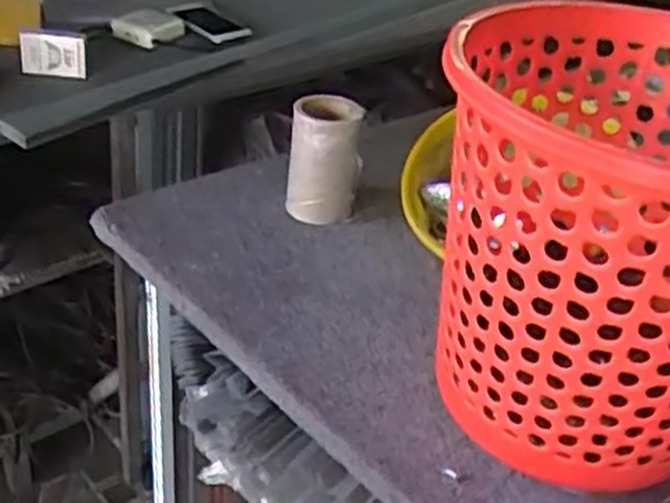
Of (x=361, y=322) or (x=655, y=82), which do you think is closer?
(x=655, y=82)

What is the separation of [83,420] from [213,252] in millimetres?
1082

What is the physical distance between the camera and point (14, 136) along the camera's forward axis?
38.62 inches

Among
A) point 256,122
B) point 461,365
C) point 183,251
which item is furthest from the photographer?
point 256,122

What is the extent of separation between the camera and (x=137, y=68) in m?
1.223

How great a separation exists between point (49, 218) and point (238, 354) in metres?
0.858

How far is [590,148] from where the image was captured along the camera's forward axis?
38.8cm

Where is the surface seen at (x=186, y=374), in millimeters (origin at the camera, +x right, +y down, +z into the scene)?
(-133, 111, 750)

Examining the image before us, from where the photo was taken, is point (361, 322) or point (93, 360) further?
point (93, 360)

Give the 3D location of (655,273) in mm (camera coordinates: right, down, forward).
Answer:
(155, 11, 407)

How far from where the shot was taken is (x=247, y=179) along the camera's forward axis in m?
0.826

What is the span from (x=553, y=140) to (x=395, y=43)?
120.5 cm

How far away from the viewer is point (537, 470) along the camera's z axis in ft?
1.702

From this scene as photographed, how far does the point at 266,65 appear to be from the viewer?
1343mm

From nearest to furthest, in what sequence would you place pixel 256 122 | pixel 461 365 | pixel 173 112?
pixel 461 365, pixel 173 112, pixel 256 122

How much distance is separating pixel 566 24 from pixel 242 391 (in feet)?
1.330

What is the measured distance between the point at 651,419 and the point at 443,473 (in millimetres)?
133

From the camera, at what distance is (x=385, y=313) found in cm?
65.8

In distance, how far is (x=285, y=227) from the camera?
753 mm

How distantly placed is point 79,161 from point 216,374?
24.95 inches

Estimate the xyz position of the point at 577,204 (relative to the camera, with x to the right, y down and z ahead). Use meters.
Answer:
(0.116, -0.022, 0.402)

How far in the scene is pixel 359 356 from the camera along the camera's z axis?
61.7 cm

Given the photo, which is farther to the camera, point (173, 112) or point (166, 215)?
point (173, 112)
